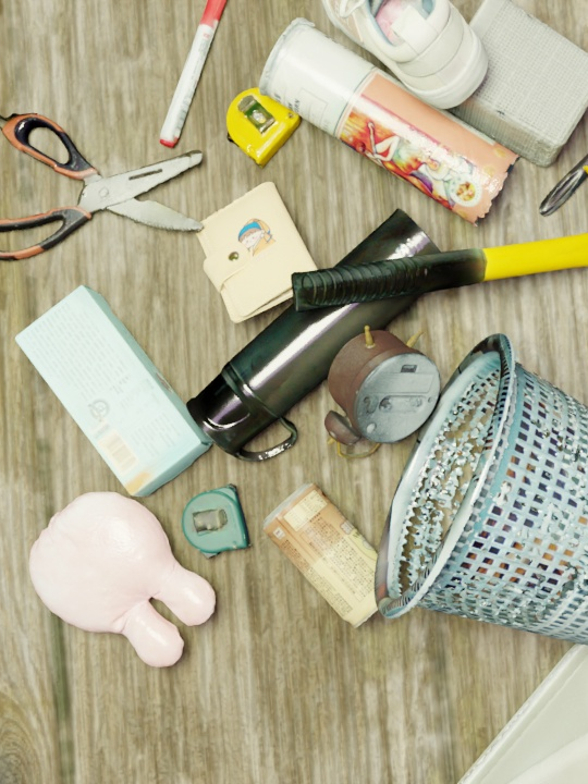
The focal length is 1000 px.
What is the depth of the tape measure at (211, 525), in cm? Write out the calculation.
Edge pixels: (204, 491), (221, 552)
Real span across the line of sight ≈ 5.4 cm
Span in pixels = sqrt((221 - 204)^2 + (552 - 491)^2) = 63 px
Distance = focal length * real span / span in pixels = 1000 * 5.4 / 63 = 85.7 cm
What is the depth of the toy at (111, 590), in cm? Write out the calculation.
Edge pixels: (53, 515), (201, 624)
Real span across the line of sight ≈ 15.5 cm
Span in pixels = sqrt((201 - 53)^2 + (624 - 515)^2) = 184 px
Distance = focal length * real span / span in pixels = 1000 * 15.5 / 184 = 84.2 cm
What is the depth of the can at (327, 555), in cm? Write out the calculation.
Edge pixels: (280, 503), (377, 611)
Real span across the line of sight ≈ 12.1 cm
Span in pixels = sqrt((377 - 280)^2 + (611 - 503)^2) = 145 px
Distance = focal length * real span / span in pixels = 1000 * 12.1 / 145 = 83.4 cm
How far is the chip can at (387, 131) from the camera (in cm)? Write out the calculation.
Edge pixels: (272, 47), (500, 190)
Real span across the line of sight ≈ 22.4 cm
Span in pixels = sqrt((500 - 272)^2 + (190 - 47)^2) = 269 px
Distance = focal length * real span / span in pixels = 1000 * 22.4 / 269 = 83.3 cm
